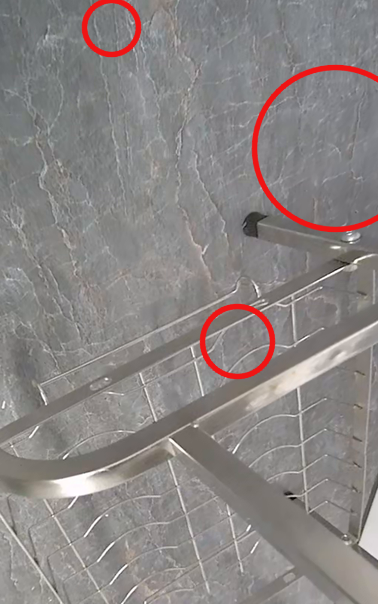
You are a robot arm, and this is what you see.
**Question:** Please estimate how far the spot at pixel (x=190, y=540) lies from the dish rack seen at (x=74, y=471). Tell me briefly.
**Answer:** Around 0.337 meters.

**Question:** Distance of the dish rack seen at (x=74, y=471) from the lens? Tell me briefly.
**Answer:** Roughly 0.184 meters from the viewpoint.

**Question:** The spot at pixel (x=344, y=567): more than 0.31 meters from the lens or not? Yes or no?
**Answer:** No.

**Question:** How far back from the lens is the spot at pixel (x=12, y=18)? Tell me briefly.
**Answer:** Maybe 0.266 meters.

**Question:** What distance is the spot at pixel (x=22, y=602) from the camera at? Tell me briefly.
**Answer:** Around 0.379 meters.

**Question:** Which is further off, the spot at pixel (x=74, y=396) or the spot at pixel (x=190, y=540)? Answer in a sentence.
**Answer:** The spot at pixel (x=190, y=540) sits farther back.

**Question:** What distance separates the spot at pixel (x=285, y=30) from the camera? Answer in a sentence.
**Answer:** It's about 0.351 meters away.

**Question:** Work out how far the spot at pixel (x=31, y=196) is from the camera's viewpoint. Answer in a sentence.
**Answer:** The camera is 0.293 meters from the spot at pixel (x=31, y=196).

